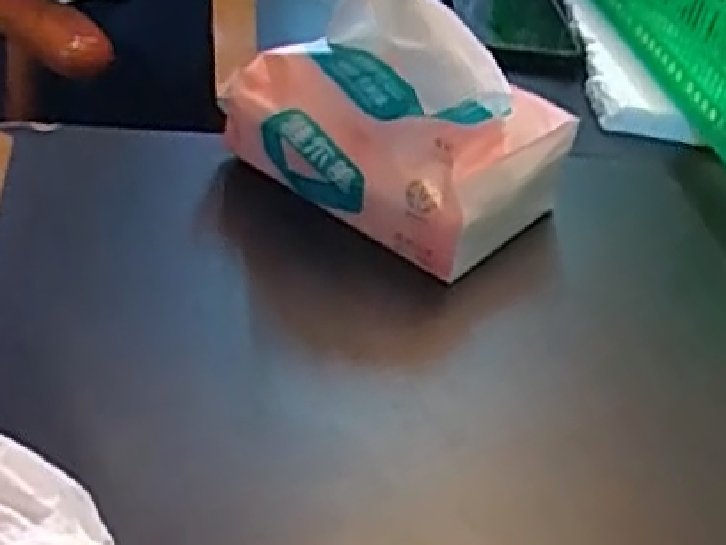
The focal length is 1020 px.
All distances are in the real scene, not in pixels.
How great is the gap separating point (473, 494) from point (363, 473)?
0.124 feet

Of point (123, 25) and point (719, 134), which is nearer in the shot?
point (719, 134)

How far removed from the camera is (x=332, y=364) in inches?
15.28

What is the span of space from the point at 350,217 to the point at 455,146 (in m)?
0.06

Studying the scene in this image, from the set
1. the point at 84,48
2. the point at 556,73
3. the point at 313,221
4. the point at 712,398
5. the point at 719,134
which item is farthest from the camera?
the point at 84,48

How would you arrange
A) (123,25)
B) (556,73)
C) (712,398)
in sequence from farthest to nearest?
(123,25)
(556,73)
(712,398)

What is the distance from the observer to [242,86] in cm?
46.6

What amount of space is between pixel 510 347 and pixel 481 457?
6.4 cm

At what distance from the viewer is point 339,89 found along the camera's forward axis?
453 millimetres

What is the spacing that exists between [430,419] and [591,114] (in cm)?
28.0

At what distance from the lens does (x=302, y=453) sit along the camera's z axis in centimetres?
35.0

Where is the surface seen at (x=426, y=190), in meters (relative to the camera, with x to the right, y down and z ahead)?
(0.027, -0.034, 0.422)

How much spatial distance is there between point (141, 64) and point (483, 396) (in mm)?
723

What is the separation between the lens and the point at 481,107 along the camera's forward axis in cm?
43.1

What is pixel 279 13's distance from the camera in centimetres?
68.7

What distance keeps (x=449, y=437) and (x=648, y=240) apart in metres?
0.18

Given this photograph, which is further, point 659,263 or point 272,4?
point 272,4

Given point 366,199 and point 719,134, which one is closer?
point 366,199

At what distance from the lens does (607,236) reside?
0.49 m

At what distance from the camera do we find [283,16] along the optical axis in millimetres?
687

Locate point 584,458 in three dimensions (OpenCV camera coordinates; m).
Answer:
(0.080, 0.067, 0.367)

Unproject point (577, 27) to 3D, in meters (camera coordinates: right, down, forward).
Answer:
(0.139, -0.158, 0.651)

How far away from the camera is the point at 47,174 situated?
0.47 metres
